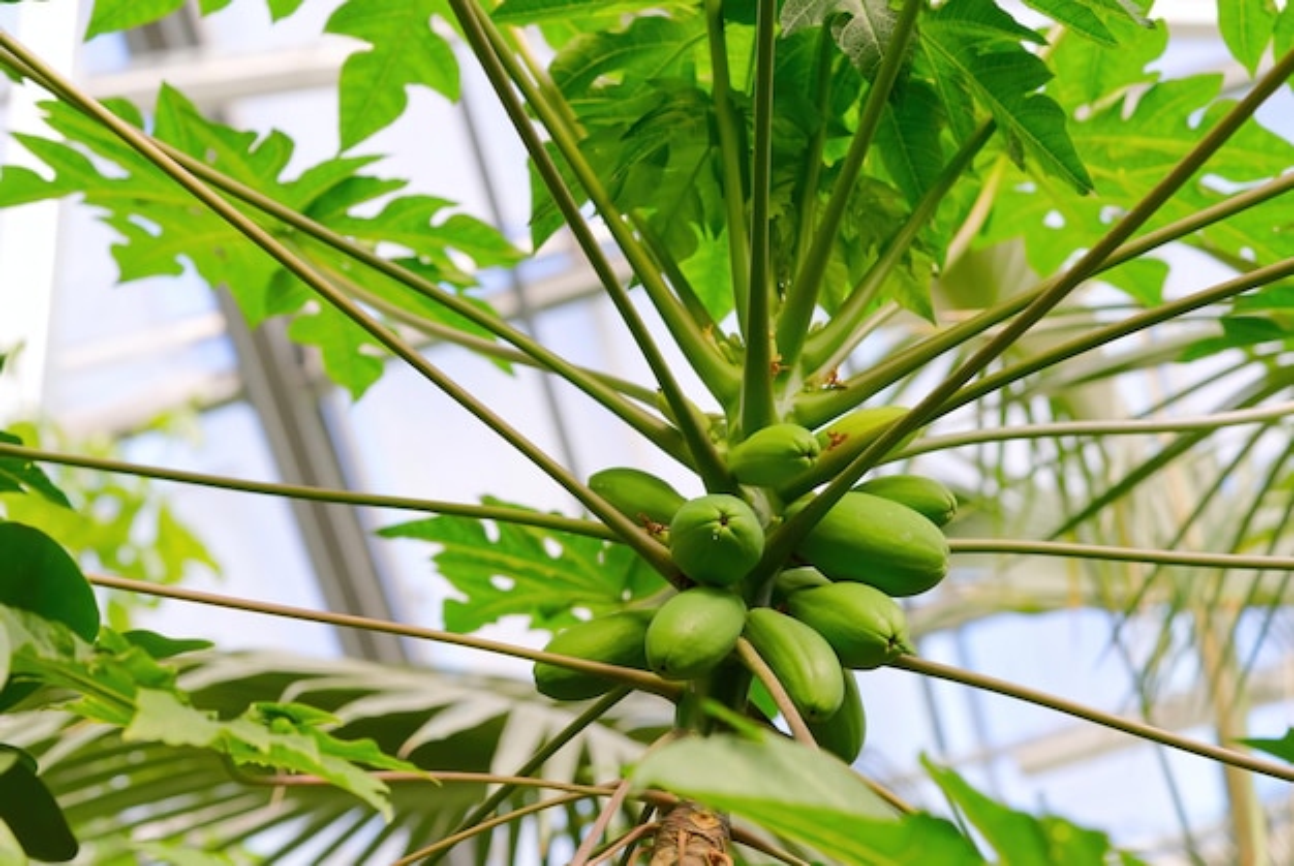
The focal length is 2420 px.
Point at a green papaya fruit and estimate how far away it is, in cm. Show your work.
Pixel: (875, 544)
Endpoints: (788, 515), (947, 563)
Apparent span = √((947 − 788)² + (563 − 515)²) = 166 px
Physical span ≈ 15.2 cm
Depth = focal length × physical span / apparent span = 2420 × 15.2 / 166 = 221.6 cm
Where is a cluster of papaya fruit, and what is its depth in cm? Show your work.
Pixel: (796, 598)
Endpoints: (536, 668), (953, 511)
Apparent span = √((953 − 536)² + (668 − 511)²) = 446 px
Physical span ≈ 40.7 cm
Depth = focal length × physical span / apparent span = 2420 × 40.7 / 446 = 220.8 cm
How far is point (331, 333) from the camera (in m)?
3.151
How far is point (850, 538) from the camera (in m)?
2.222
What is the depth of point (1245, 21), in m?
2.592
